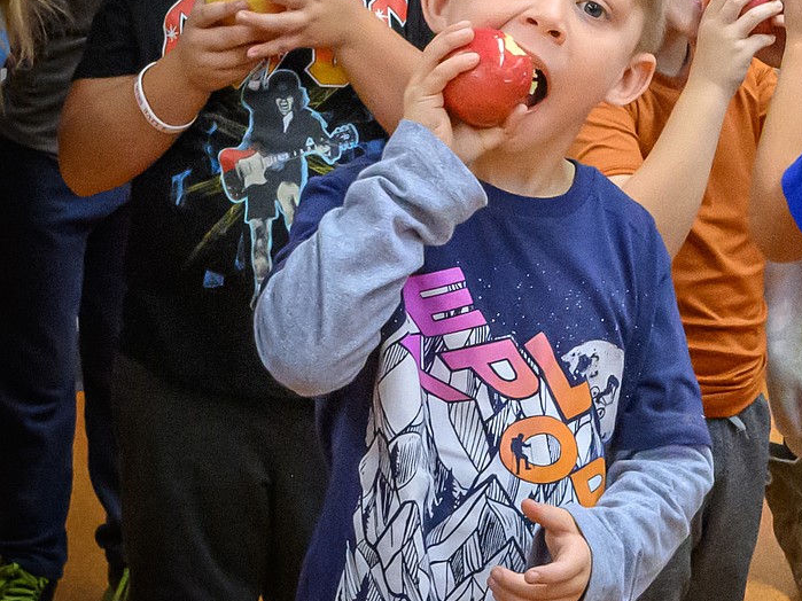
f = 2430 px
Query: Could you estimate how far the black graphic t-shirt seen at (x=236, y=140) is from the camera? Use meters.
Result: 2.18 meters
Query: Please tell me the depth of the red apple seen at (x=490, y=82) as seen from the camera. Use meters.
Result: 1.80 meters
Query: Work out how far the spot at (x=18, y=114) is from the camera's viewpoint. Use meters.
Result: 2.98 meters
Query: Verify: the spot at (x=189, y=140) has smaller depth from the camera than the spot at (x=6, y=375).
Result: Yes
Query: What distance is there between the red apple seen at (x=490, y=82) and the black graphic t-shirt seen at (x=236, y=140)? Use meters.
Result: 0.46 meters
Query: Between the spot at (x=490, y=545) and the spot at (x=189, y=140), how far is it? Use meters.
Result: 0.56 meters
